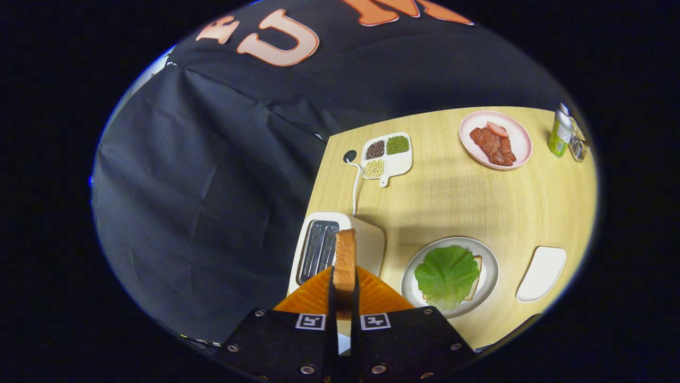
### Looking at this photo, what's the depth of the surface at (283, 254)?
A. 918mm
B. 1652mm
A

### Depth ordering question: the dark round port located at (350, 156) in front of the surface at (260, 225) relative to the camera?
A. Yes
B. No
A

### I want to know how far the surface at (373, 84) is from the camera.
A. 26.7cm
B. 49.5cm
B

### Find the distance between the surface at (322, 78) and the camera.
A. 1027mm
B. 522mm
B

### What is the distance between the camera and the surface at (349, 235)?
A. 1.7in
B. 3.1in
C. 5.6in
C

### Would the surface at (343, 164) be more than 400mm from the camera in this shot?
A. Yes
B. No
A

